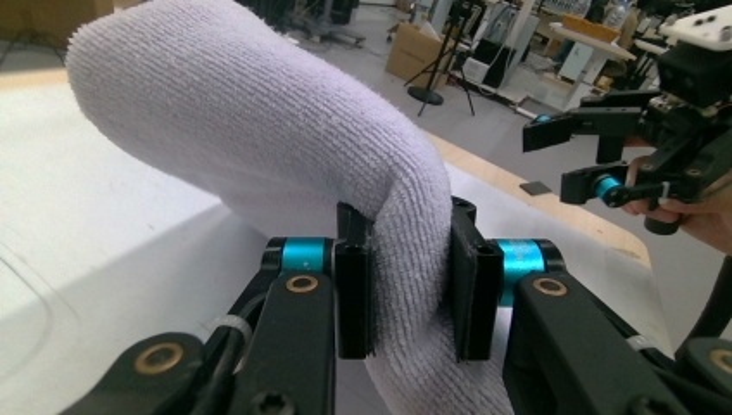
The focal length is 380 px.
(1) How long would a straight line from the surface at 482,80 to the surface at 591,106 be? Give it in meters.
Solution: Somewhere around 3.072 meters.
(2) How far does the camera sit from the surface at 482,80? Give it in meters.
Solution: It's 3.116 meters away.
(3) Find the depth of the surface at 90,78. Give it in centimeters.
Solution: 8.7 centimeters.
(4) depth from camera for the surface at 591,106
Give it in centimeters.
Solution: Around 30.9 centimeters.
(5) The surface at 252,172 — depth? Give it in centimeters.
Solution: Depth: 9.5 centimeters.
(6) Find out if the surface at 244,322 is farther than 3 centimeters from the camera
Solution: Yep
